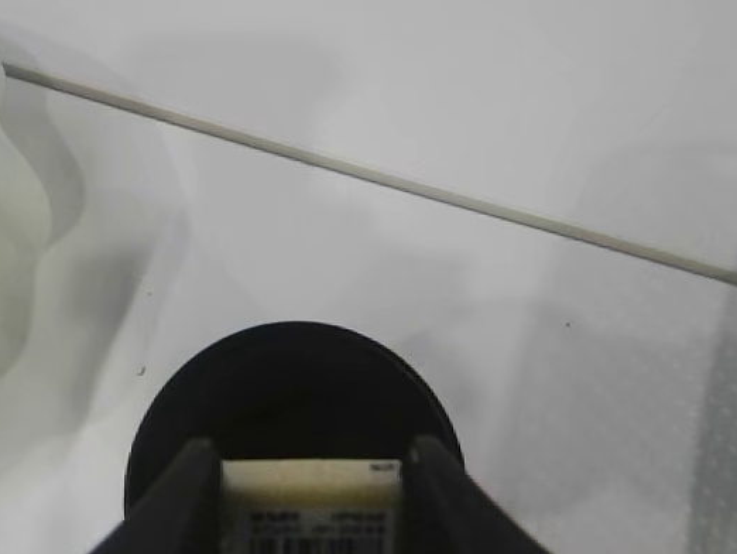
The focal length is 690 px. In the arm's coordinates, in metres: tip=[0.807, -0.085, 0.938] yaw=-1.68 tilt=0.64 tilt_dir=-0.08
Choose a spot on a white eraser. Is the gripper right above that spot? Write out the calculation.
White eraser: pixel (314, 533)
Going straight down, the gripper lands at: (307, 458)
Gap right in the image ≈ 0.001 m
Gap up in the image ≈ -0.012 m
Image right, in the arm's axes = (cos(yaw), sin(yaw)) = (cos(-1.68), sin(-1.68)) = (-0.109, -0.994)
Image up, in the arm's axes = (-sin(yaw), cos(yaw)) = (0.994, -0.109)
Move = gap right * image right + gap up * image up = 0.001 * (-0.109, -0.994) + (-0.012) * (0.994, -0.109) = (-0.012, 0.000) m
New position = tip + move = (0.807, -0.085) + (-0.012, 0.000) = (0.795, -0.085) m
Length of the move = sqrt((-0.012)^2 + 0.000^2) = 0.012 m
Lined up (within 0.02 m)? 0.012 < 0.02, so yes
